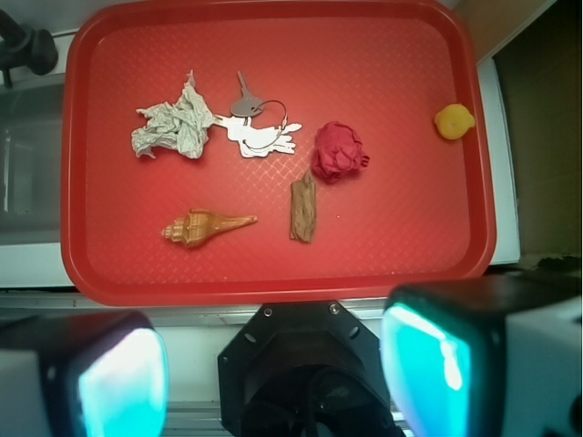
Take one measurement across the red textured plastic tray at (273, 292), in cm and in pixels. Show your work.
Real size ≈ 39.1 cm
Edge pixels: (62, 154), (486, 147)
Size in the image = √((486 − 62)² + (154 − 147)²) = 424 px
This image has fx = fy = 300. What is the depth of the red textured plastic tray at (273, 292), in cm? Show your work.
Depth = focal length × real size ÷ size in the image = 300 × 39.1 ÷ 424 = 27.7 cm
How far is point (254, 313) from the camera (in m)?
0.265
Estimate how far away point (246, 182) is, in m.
0.276
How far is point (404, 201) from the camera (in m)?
0.277
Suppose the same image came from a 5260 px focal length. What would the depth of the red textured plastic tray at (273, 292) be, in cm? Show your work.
Depth = focal length × real size ÷ size in the image = 5260 × 39.1 ÷ 424 = 485.1 cm
